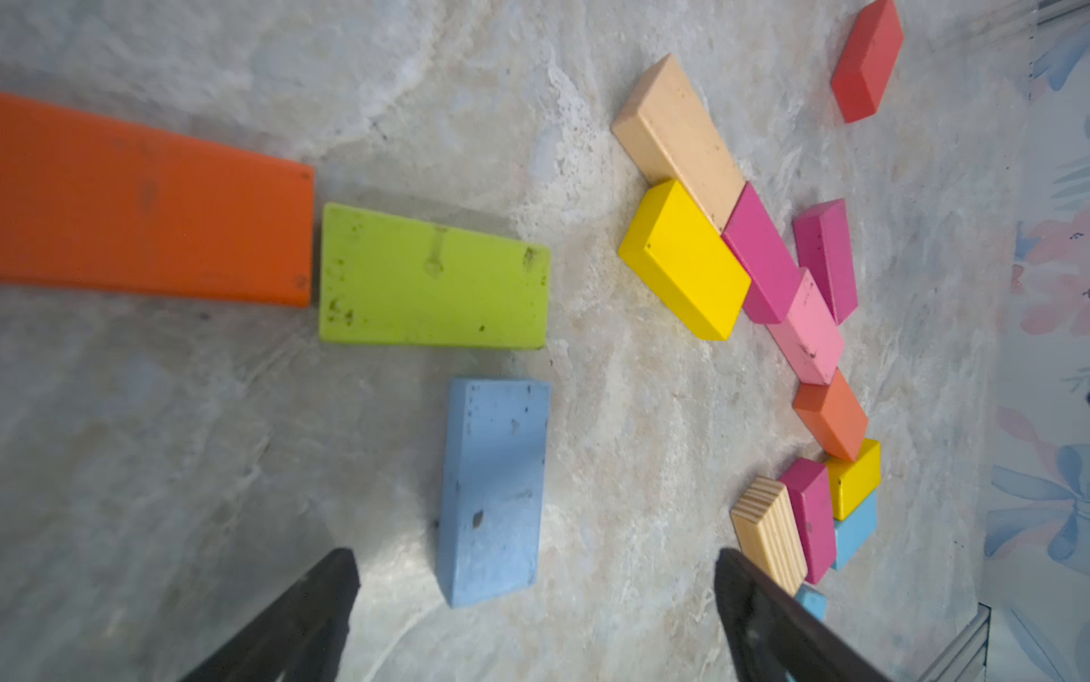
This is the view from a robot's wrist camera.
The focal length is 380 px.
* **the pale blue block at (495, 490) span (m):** 0.06
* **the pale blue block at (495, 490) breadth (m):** 0.03
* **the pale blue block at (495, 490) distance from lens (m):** 0.11
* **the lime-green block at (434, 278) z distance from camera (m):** 0.10
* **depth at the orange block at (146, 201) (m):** 0.07
